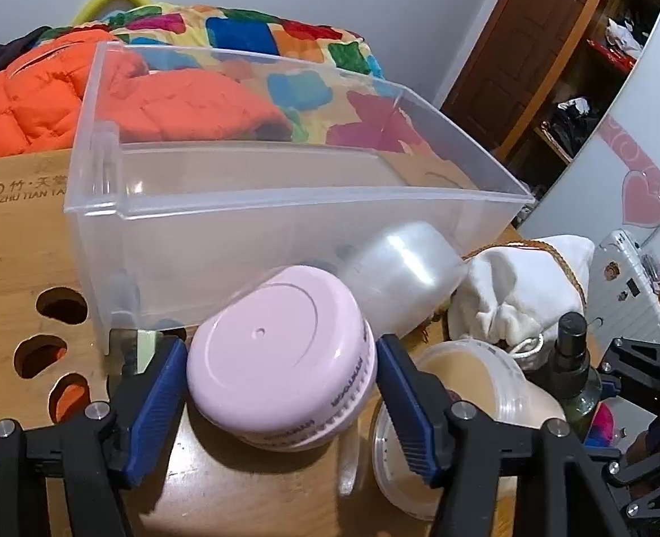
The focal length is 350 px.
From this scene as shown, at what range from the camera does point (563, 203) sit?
1182 mm

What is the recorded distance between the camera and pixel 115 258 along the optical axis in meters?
0.086

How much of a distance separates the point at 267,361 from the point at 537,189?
1.857 m

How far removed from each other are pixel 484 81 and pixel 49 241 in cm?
249.6

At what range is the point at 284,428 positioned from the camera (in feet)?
0.276

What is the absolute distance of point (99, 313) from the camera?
10.2 cm

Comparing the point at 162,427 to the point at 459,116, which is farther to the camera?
the point at 459,116

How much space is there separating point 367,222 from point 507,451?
3.79 inches

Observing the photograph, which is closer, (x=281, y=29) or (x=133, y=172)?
(x=133, y=172)

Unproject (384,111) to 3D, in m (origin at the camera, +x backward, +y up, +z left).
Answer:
(-0.296, 0.144, -0.054)

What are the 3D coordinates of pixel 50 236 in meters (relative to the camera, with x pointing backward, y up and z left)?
(-0.137, 0.015, 0.144)

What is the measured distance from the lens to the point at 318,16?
1475mm

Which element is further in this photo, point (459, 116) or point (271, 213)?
point (459, 116)

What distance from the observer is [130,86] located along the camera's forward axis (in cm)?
17.2

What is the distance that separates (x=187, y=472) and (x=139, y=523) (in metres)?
0.028

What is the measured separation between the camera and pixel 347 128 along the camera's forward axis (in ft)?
0.958

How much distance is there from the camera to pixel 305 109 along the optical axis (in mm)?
256

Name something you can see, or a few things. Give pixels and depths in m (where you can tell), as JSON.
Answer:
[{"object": "frosted white jar", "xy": [406, 278], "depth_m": 0.130}, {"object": "orange jacket", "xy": [68, 103], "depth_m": 0.218}, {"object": "clear plastic bin", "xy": [282, 204]}, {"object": "round pink jar", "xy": [282, 368], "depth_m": 0.092}]
